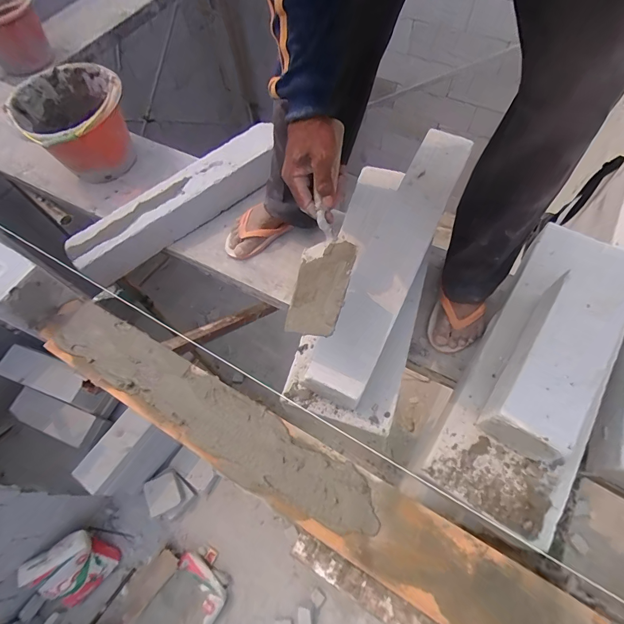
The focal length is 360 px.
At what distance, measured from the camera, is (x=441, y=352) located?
756mm

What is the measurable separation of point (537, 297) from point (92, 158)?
1.190m

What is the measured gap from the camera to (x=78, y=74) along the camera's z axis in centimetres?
100.9

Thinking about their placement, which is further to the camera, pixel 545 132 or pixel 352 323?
pixel 352 323

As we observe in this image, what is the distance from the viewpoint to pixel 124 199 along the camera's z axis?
1.038m

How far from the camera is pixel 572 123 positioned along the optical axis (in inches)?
16.52

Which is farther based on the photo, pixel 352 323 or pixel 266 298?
pixel 266 298

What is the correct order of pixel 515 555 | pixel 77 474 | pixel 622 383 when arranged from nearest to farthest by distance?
pixel 622 383 → pixel 515 555 → pixel 77 474

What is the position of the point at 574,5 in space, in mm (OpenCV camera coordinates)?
(276, -322, 374)

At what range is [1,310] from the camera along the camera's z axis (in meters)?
0.564

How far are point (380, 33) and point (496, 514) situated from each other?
2.509 ft

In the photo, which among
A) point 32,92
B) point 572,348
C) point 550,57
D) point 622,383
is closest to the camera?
point 550,57

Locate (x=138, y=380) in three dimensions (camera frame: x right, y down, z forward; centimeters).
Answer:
(-28.0, 11.0, 57.4)

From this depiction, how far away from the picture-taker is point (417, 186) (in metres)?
0.701

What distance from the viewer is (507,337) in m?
0.661

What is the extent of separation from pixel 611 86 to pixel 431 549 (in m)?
0.582

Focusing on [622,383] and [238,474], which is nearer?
[238,474]

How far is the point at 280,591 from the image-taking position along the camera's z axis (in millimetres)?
2351

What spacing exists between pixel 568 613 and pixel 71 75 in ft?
5.016

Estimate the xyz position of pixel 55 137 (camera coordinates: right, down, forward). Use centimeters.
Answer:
(-59.6, -40.6, 82.6)

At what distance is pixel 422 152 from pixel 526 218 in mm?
295

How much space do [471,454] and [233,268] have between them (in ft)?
2.128

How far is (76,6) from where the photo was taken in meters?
1.757
